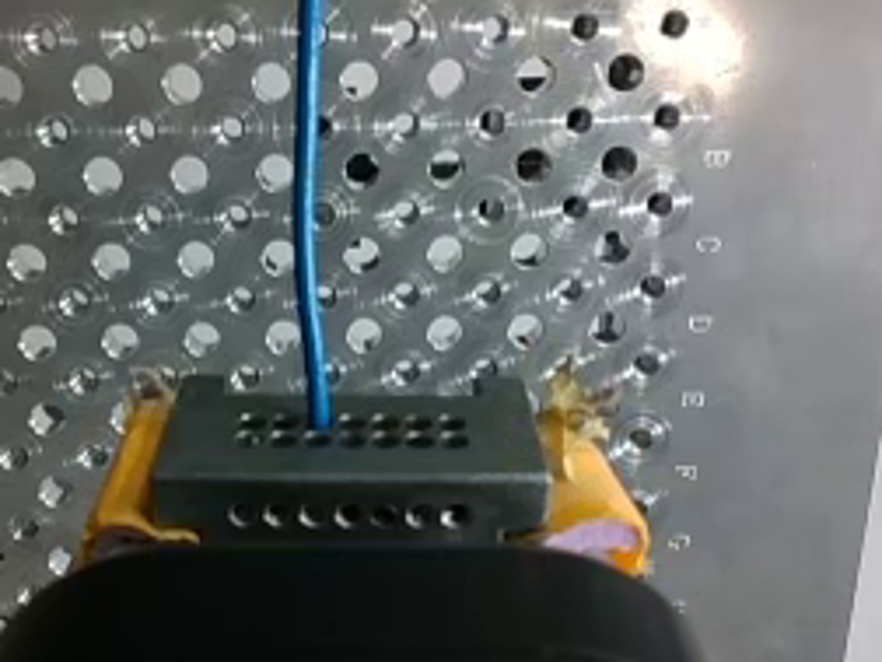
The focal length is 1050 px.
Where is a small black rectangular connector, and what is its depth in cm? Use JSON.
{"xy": [425, 467], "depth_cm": 11.1}
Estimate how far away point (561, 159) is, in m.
0.260
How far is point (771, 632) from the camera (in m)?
0.315
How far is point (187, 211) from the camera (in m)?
0.250
